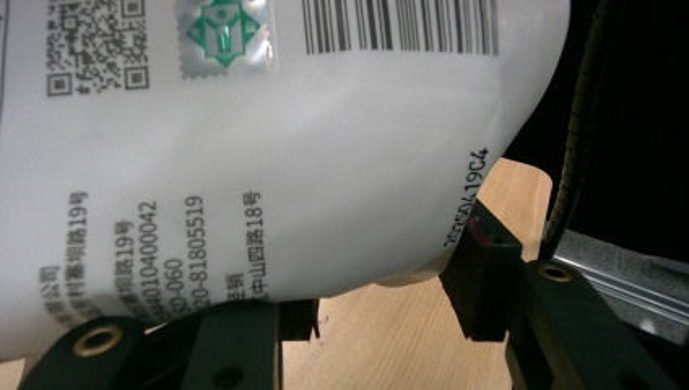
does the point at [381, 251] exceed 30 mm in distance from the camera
Yes
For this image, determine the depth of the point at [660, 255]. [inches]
41.2 in
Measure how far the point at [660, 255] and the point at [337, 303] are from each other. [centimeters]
126.9 cm
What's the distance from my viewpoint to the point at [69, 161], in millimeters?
55 mm
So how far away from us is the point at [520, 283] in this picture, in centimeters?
7.1 cm
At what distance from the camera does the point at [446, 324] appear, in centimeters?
20.4 cm
